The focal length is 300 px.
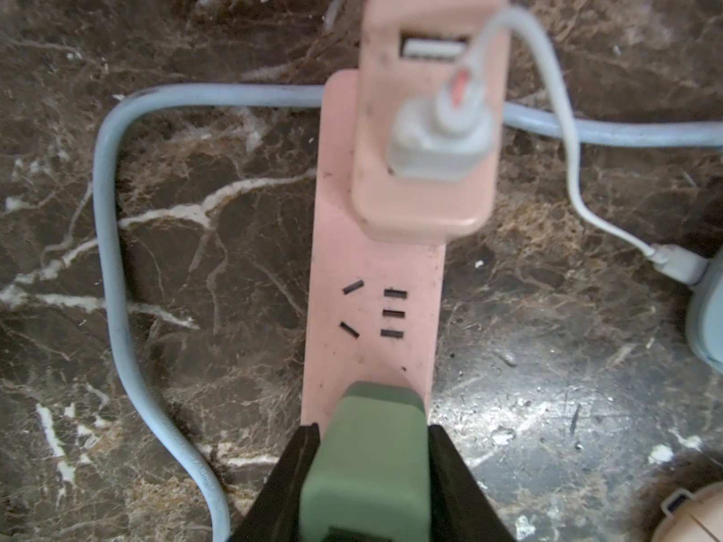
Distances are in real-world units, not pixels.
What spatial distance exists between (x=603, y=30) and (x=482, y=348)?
0.12m

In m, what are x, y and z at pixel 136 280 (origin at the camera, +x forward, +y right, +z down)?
(0.140, -0.102, 0.004)

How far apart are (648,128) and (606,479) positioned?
0.13 metres

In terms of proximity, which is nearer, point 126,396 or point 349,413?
point 349,413

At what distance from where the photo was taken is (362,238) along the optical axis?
0.10 m

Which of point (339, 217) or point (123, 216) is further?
point (123, 216)

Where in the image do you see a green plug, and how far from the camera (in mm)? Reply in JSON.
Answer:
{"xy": [368, 469], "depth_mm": 62}

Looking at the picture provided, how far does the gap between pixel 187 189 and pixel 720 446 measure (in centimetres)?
24.3

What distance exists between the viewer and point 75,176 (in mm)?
139

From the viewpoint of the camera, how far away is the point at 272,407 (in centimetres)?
13.8

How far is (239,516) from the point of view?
0.14 m

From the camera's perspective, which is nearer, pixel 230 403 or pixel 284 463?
pixel 284 463

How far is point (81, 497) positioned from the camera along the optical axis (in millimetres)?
152

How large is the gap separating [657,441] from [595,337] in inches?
1.89

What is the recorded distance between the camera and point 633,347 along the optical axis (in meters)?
0.12

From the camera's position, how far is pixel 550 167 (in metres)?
0.12

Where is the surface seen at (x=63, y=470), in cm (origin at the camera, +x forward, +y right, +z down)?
(15.1, -14.6, 9.2)

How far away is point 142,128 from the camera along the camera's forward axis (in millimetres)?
134
